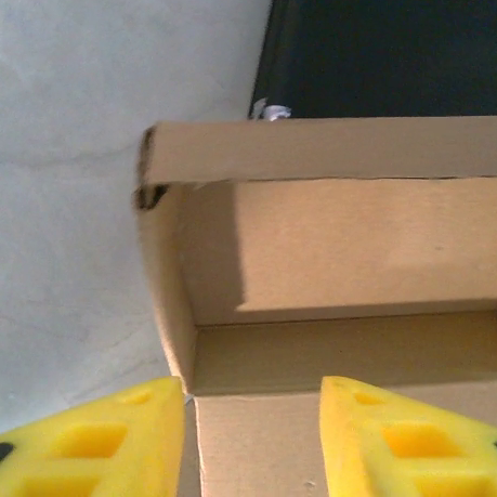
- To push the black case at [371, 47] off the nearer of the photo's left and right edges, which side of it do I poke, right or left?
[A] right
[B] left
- [B]
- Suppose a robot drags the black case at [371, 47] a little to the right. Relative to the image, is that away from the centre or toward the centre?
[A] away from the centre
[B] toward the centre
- [A]
